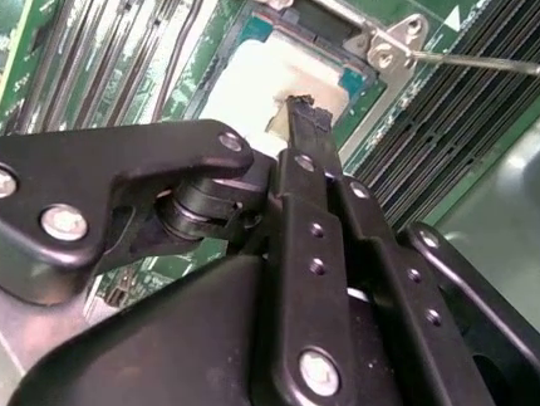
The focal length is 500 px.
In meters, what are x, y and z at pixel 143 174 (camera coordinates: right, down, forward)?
(-0.023, -0.005, 0.092)

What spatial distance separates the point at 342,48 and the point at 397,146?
0.147 ft

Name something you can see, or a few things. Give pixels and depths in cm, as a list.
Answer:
- cpu (244, 96): 16.7 cm

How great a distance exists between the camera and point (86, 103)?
17.1cm

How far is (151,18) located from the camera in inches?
6.10

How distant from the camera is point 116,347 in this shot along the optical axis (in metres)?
0.063

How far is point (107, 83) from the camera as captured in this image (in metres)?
0.167

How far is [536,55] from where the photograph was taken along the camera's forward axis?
0.167 meters

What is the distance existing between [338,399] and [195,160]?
57mm

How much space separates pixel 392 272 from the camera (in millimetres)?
98

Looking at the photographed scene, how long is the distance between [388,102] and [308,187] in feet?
0.258

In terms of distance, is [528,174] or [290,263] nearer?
[290,263]

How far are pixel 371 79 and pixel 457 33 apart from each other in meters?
0.033

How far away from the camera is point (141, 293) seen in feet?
0.766

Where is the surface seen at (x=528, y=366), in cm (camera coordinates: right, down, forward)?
(5.0, 3.1, 9.9)

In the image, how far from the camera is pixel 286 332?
7.0 cm

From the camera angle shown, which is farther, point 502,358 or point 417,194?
point 417,194
